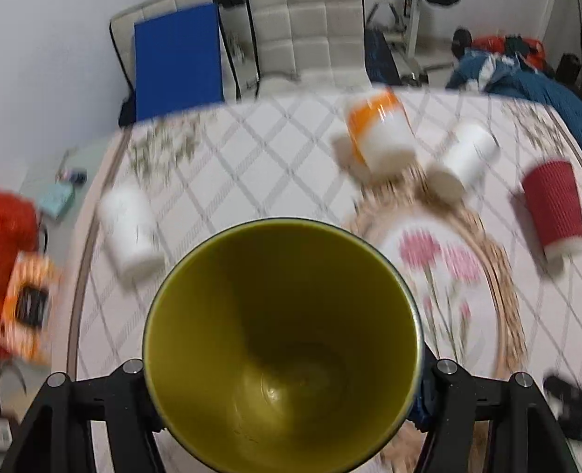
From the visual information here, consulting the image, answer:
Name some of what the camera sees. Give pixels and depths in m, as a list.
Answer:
- yellow-lined cup [281,350]: 0.128 m
- tabletop [249,177]: 0.345 m

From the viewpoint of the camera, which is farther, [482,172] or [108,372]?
[482,172]

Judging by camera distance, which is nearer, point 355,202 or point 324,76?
point 355,202

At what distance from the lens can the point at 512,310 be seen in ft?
0.776

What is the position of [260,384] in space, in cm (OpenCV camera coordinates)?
(-1.4, 7.0, 12.3)

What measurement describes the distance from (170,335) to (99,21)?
1.099 m

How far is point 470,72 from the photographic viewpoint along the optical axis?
1110 mm

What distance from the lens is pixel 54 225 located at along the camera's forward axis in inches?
13.96

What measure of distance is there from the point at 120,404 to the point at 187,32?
0.971 metres

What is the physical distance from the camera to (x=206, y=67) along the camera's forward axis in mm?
740

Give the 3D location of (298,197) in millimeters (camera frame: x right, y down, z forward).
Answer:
(8, -44, 325)

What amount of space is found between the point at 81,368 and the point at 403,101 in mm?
584

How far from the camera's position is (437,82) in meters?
1.526

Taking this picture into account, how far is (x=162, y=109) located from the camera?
2.501ft

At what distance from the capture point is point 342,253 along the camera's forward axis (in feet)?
0.303

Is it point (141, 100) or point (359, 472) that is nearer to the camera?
point (359, 472)

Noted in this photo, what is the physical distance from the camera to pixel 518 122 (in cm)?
36.2

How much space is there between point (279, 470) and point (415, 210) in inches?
11.73
